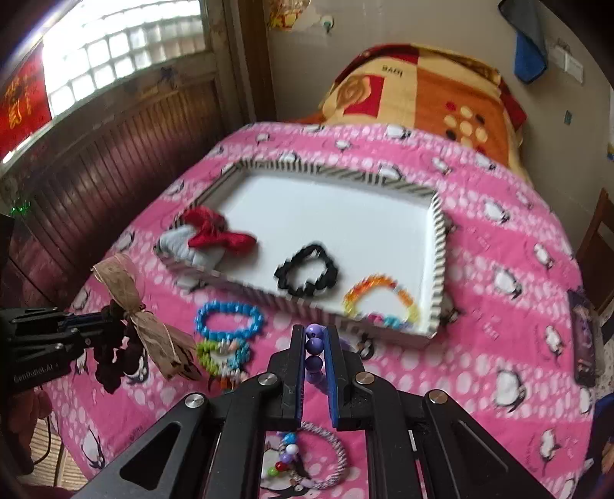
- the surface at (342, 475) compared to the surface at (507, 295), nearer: the surface at (342, 475)
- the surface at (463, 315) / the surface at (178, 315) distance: 31.5 cm
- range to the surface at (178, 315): 23.6 cm
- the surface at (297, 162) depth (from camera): 34.4 cm
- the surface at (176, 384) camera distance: 18.8 cm
